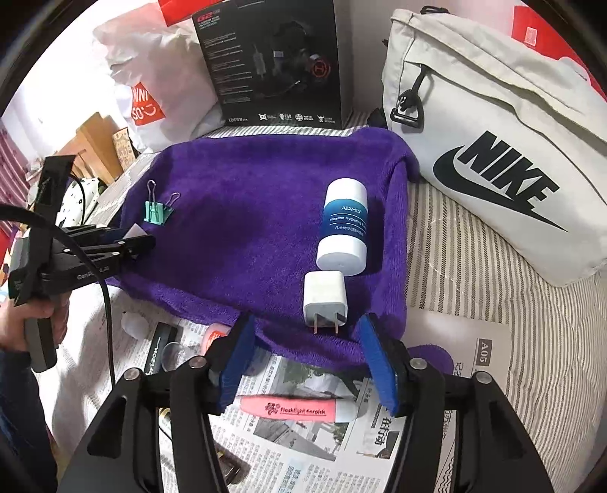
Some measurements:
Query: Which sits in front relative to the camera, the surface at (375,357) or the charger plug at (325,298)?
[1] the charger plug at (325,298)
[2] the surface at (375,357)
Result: 2
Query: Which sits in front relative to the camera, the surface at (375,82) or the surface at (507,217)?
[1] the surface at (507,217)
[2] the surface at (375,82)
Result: 1
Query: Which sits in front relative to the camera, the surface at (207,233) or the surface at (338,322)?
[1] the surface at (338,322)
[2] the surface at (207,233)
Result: 1
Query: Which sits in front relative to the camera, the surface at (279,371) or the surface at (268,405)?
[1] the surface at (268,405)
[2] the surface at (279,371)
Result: 1
